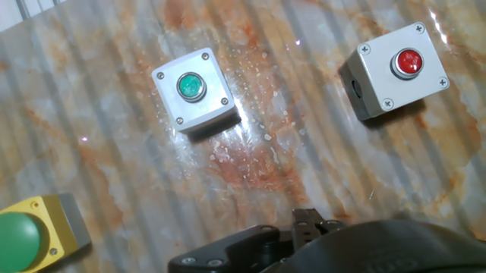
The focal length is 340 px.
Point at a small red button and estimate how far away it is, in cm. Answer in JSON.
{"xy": [399, 68], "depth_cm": 33.7}
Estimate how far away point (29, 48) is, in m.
0.448
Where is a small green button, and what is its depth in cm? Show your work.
Location: (194, 89)
Opposite edges: (180, 76), (201, 97)
Apparent size = √((201 − 180)² + (97 − 76)²) = 30 px
Real size ≈ 3.0 cm
Depth = focal length × real size ÷ apparent size = 340 × 3.0 ÷ 30 = 34.0 cm
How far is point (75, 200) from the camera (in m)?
0.430
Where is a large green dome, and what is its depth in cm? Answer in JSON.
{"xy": [29, 232], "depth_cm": 34.1}
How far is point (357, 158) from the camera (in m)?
0.428
